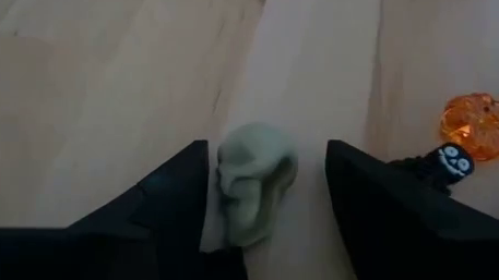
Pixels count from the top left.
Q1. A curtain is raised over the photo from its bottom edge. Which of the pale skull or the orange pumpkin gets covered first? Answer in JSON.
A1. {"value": "the pale skull"}

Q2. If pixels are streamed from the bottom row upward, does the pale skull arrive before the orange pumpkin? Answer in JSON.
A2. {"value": "yes"}

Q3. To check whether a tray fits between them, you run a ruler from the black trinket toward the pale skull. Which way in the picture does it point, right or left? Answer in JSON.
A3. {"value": "left"}

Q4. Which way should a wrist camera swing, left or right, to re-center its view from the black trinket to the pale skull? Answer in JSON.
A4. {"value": "left"}

